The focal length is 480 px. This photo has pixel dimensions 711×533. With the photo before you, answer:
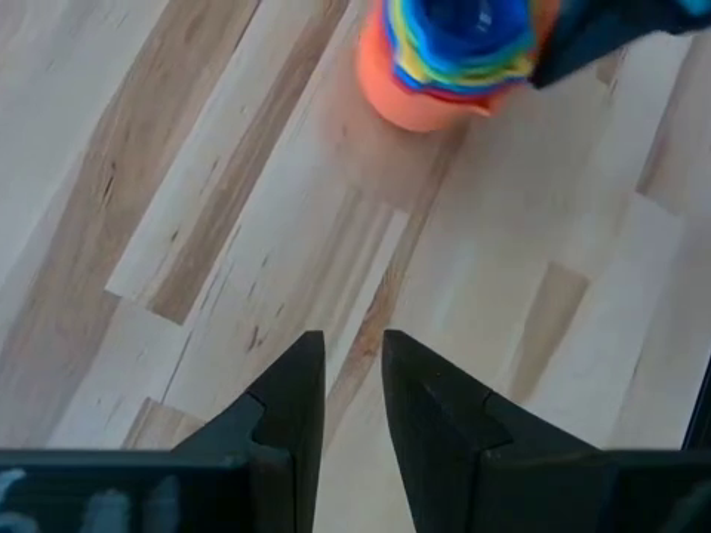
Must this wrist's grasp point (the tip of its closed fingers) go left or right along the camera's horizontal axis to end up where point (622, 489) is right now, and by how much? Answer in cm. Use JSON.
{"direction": "right", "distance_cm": 2.0}

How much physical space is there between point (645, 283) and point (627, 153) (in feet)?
0.285

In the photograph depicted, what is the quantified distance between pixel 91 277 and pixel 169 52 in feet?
0.426

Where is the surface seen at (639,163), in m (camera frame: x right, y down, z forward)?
(0.188, -0.069, 0.336)

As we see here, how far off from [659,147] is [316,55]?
240mm

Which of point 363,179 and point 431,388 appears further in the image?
point 363,179

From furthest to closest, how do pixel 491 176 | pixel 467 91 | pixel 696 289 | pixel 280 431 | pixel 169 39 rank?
pixel 696 289 > pixel 491 176 > pixel 169 39 > pixel 467 91 > pixel 280 431

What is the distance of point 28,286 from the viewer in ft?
0.744

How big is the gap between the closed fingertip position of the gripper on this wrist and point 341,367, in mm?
162

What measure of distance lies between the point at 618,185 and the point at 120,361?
0.323 m

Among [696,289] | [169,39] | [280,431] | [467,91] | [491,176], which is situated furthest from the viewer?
[696,289]

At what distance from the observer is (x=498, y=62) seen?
0.230m

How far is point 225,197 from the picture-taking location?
0.258 meters

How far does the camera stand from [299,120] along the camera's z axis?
0.897ft

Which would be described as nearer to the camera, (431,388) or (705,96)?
(431,388)

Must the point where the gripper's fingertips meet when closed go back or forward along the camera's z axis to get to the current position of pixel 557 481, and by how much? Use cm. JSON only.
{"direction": "back", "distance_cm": 6.4}

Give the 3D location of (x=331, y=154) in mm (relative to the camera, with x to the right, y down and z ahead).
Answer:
(-15, -64, 277)

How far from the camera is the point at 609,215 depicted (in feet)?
1.068

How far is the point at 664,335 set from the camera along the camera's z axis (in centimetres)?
32.9

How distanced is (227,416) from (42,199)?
0.744 ft

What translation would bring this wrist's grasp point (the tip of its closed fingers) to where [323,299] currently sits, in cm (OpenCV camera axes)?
(-1.9, -0.1, 15.8)

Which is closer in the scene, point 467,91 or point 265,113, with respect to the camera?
point 467,91

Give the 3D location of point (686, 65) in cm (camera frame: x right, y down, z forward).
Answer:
(23.0, -14.0, 35.4)

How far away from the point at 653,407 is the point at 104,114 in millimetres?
375

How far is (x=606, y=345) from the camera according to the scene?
12.47 inches

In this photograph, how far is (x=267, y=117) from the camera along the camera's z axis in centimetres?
26.8

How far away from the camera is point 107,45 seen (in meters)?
0.247
